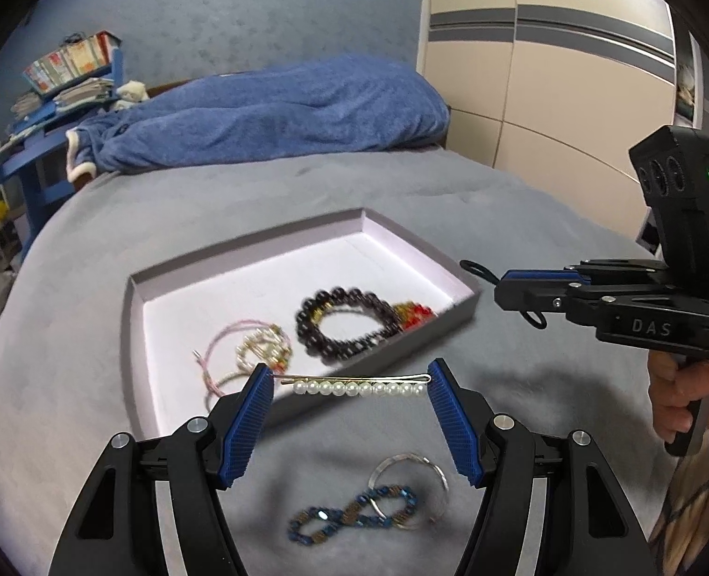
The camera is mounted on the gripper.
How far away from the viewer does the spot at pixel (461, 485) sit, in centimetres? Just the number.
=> 13.7
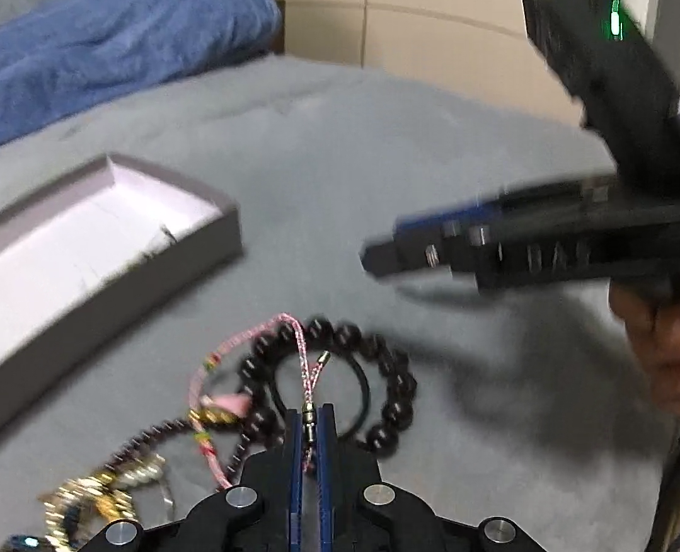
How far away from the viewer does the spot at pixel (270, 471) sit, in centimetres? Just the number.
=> 8.2
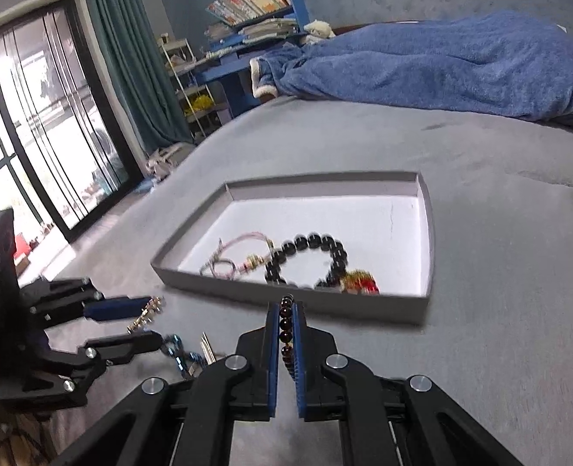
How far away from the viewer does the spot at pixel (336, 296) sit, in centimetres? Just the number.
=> 19.3
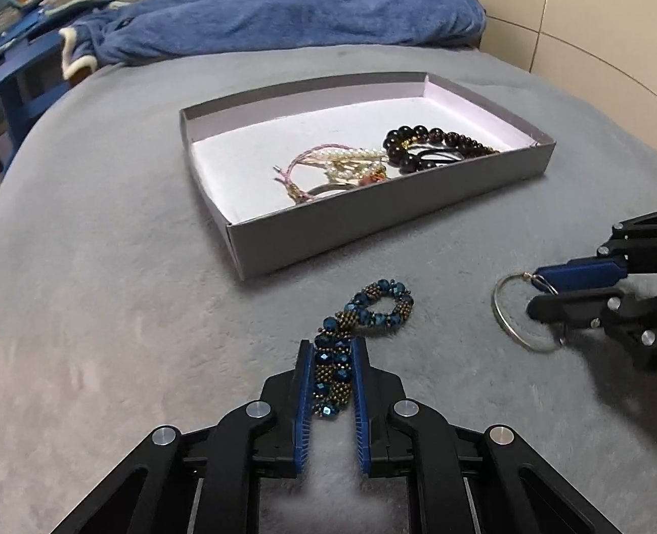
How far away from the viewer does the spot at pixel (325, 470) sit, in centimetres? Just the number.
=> 9.3
